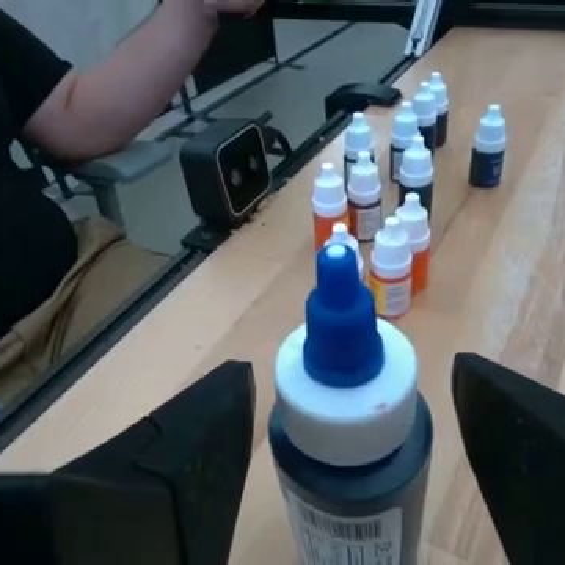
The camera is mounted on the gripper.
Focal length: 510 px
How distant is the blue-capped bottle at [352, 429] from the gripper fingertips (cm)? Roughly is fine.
Around 2 centimeters, I'd say.
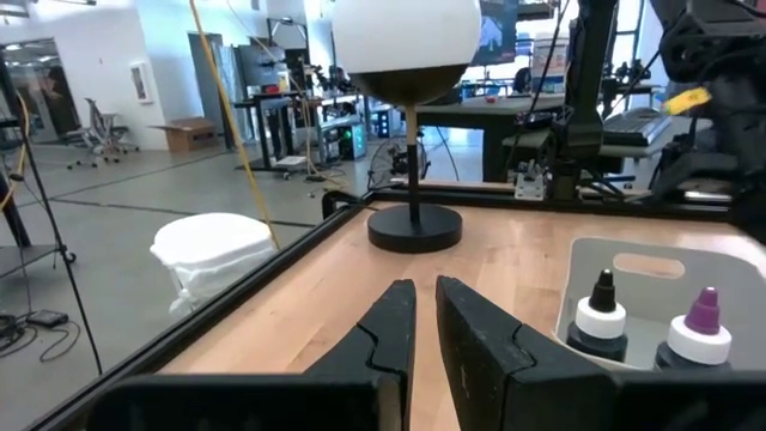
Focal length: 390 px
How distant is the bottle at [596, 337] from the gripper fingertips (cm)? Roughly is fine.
Around 18 centimeters, I'd say.
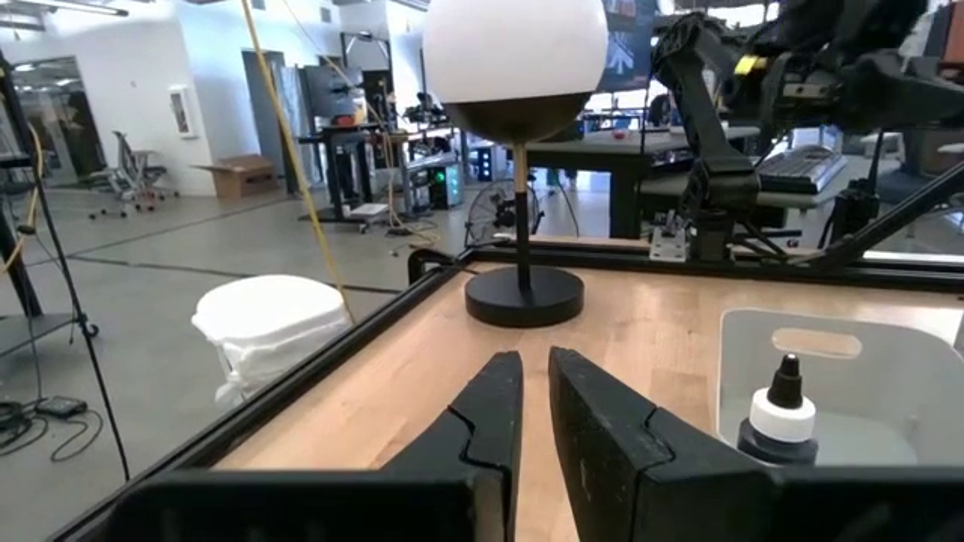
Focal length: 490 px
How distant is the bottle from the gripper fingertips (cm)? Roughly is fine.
Around 19 centimeters, I'd say.
